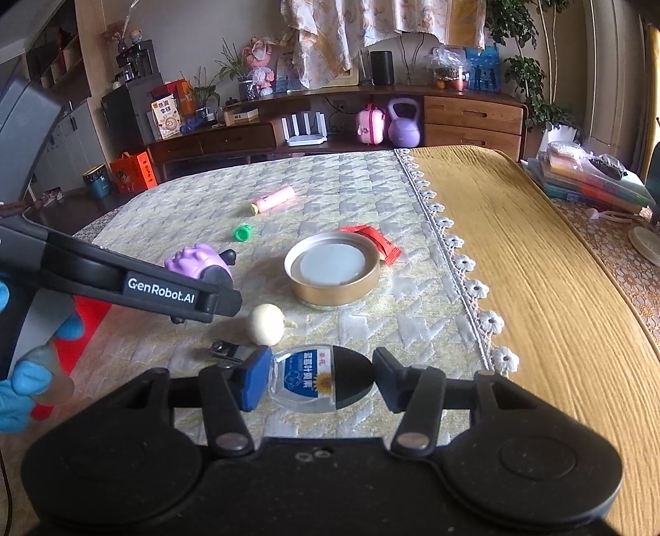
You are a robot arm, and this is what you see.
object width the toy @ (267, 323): 3.0 centimeters
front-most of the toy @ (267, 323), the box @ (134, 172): the toy
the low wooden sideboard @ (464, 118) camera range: 119.6 centimeters
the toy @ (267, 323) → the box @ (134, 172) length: 242.3 centimeters
